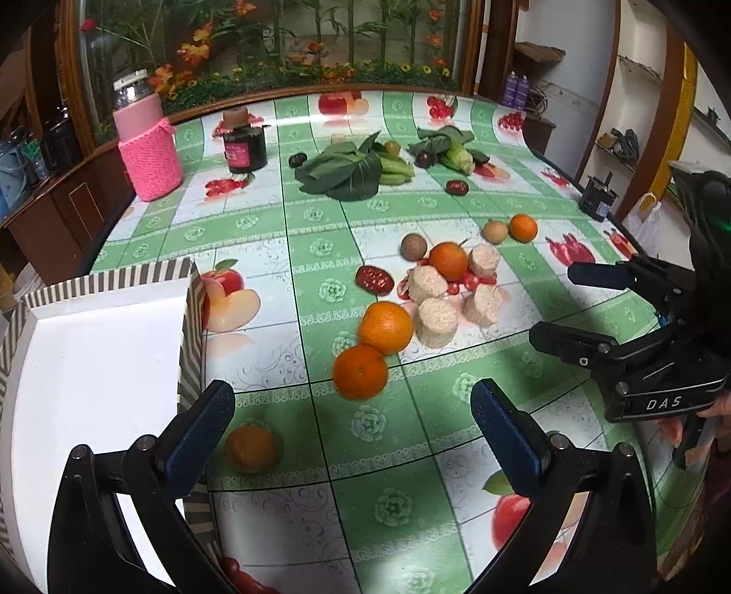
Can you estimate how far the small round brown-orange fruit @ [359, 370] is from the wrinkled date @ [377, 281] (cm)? 7.6 centimetres
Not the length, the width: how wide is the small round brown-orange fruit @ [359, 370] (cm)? 2.9 centimetres
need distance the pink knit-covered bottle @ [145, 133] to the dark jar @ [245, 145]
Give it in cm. 13.9 centimetres
